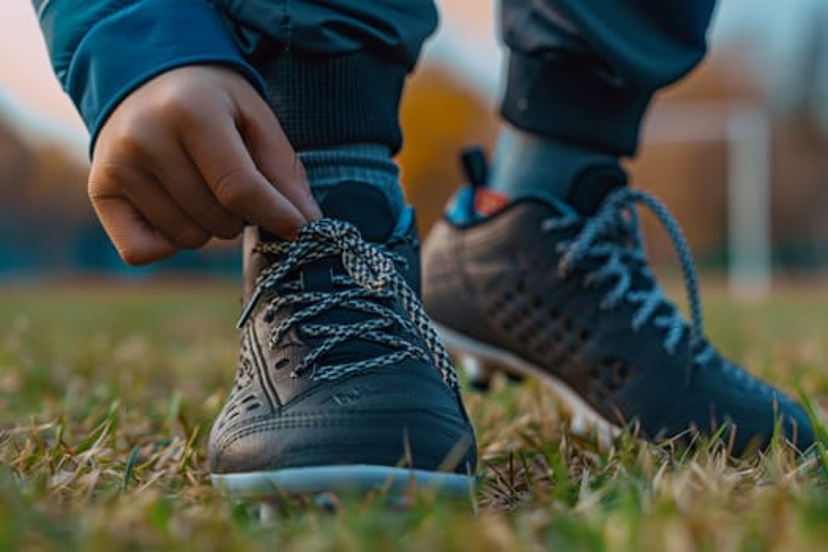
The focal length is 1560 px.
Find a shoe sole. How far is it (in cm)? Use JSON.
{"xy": [341, 481], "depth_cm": 55.8}
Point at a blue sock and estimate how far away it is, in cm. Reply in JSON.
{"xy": [541, 164], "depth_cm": 80.7}
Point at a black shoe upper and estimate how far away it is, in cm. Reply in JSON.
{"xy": [596, 316], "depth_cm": 76.0}
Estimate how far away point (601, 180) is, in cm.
79.0
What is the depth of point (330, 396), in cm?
59.4
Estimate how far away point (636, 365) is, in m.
0.745
